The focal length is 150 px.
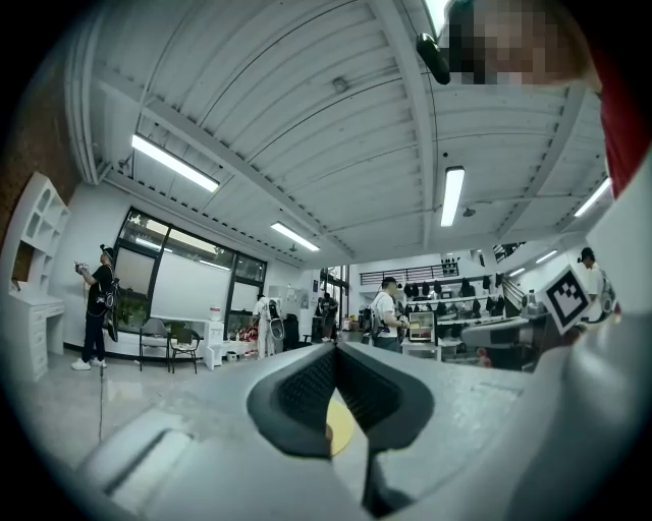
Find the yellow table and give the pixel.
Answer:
(340, 427)

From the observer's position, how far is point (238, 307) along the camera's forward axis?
10.668ft

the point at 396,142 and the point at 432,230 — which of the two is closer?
the point at 396,142

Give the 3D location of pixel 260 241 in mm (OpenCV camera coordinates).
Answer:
(-1703, -512, 3631)

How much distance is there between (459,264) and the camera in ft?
21.42

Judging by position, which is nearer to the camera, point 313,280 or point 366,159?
point 366,159

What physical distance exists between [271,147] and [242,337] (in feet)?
11.81

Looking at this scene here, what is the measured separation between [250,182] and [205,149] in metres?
0.63

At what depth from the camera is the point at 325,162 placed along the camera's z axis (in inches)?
61.48

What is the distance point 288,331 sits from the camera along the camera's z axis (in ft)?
10.88

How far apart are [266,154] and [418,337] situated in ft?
10.56

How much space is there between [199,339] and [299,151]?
122.96 inches

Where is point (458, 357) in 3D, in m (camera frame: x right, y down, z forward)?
(1.958, 1.440, 1.651)

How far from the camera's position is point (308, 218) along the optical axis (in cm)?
251.6

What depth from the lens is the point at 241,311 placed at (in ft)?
10.85

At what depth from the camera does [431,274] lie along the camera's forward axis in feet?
21.59

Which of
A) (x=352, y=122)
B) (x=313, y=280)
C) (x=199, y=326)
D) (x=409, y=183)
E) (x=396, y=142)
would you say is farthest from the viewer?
(x=313, y=280)

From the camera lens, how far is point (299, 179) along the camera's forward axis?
1.82 m
